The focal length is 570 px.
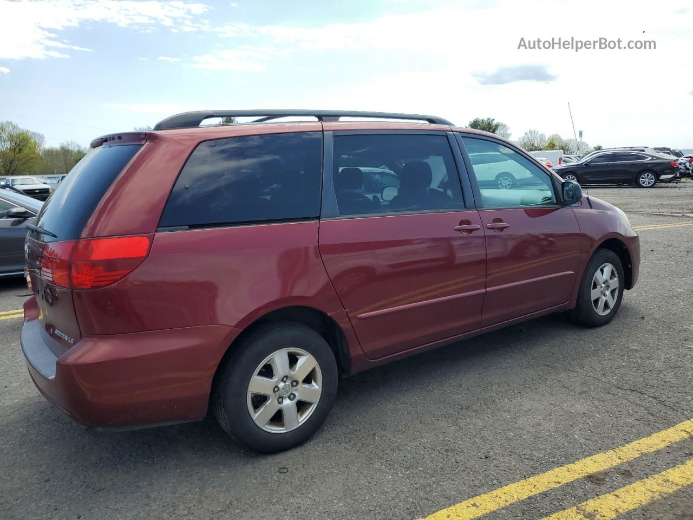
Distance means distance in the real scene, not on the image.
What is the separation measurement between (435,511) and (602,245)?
321cm

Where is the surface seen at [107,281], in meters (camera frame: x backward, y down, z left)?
(-2.55, 0.10, 1.06)

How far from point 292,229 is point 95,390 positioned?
1211mm

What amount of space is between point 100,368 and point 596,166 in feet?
83.5

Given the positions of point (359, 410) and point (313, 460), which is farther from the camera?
point (359, 410)

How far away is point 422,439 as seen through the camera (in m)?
3.13

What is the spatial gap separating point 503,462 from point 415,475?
18.2 inches

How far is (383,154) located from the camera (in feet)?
11.8

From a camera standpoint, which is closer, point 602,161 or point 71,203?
point 71,203

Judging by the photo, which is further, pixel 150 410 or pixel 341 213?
pixel 341 213

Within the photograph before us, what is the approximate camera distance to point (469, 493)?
2.62 m

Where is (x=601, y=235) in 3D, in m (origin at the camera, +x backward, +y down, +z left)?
(-4.70, -0.20, -2.09)

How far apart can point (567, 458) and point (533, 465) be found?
198 millimetres

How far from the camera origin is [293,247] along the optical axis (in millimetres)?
2977

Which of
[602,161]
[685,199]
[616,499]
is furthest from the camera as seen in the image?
[602,161]

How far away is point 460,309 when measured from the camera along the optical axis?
3.79 meters

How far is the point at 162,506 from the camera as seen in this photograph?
2.62m

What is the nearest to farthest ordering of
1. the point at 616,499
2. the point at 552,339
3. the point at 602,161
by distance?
the point at 616,499
the point at 552,339
the point at 602,161

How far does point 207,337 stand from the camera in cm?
273

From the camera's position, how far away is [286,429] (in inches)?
119

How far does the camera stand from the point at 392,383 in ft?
12.9

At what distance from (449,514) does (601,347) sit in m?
2.53

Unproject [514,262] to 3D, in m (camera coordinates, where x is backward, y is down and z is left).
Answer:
(-4.05, 0.02, -1.18)
